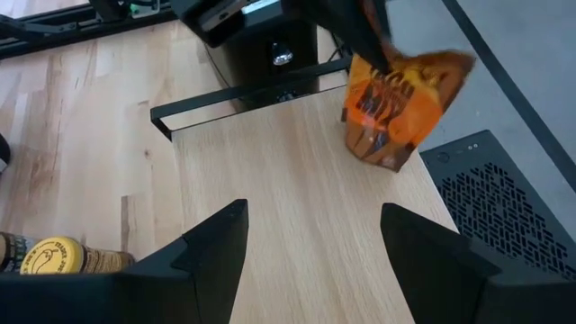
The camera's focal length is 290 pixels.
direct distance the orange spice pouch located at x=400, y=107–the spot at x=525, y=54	1.662 m
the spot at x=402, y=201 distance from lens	0.220 m
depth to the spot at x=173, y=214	0.382 m
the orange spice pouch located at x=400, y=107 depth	0.179 m
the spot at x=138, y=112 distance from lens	0.456 m
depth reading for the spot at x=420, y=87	0.158 m
